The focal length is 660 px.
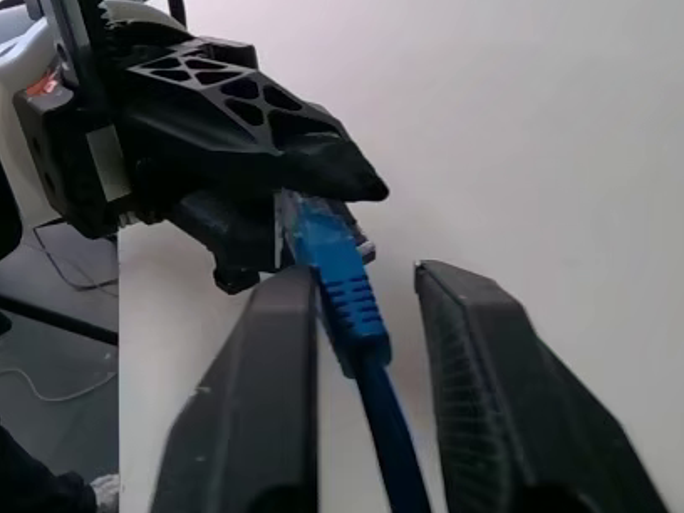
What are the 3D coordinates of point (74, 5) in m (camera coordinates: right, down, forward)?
(-0.063, -0.059, 0.148)

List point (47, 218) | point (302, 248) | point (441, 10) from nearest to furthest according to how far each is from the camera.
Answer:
point (302, 248) < point (47, 218) < point (441, 10)

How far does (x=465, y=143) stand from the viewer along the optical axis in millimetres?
272

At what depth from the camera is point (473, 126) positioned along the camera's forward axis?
0.275m

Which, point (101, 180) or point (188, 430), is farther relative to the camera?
point (101, 180)

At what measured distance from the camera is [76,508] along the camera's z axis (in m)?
0.999

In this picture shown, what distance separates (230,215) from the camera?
0.493ft

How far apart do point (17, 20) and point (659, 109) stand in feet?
0.729

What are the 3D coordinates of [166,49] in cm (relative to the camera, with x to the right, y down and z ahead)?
(-4.3, -5.1, 15.8)

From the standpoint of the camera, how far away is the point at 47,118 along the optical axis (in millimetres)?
151

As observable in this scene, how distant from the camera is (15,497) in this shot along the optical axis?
913mm

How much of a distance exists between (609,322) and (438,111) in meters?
0.132

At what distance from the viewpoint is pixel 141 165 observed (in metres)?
0.163

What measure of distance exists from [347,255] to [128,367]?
0.632ft

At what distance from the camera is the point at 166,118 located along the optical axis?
0.460ft

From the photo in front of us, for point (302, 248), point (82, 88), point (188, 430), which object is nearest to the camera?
point (188, 430)

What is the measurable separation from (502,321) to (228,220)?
0.087m

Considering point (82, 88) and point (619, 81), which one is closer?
point (82, 88)

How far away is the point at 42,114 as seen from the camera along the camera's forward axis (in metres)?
0.152

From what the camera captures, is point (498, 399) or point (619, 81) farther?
point (619, 81)

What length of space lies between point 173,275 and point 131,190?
5.28 inches

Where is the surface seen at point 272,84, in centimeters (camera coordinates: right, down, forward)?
(-1.5, -3.7, 13.8)

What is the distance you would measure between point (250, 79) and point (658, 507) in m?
0.106
